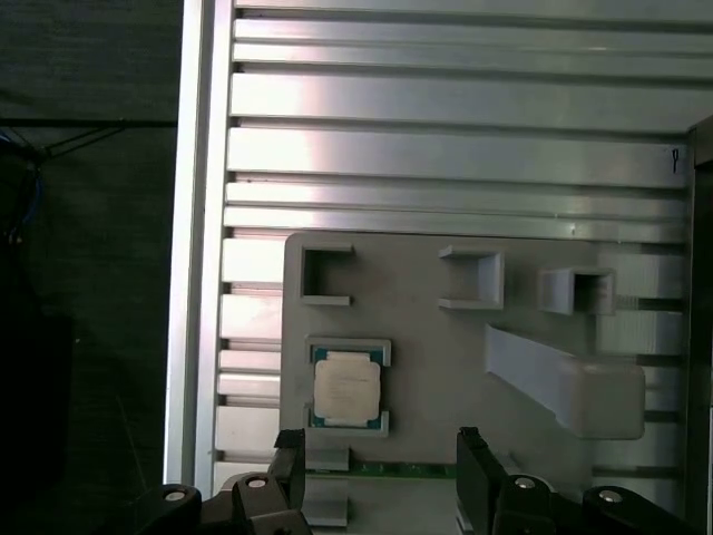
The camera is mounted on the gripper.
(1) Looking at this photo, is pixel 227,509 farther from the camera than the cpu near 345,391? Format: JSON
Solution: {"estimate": false}
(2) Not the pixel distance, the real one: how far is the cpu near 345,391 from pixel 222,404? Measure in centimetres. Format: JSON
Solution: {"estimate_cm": 9.4}
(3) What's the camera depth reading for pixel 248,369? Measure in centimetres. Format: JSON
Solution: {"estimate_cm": 31.7}
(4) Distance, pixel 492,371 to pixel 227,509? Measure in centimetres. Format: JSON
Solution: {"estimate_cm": 22.8}
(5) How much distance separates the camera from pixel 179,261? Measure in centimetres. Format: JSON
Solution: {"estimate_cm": 31.6}
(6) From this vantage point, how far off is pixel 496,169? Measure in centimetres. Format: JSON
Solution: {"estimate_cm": 31.5}
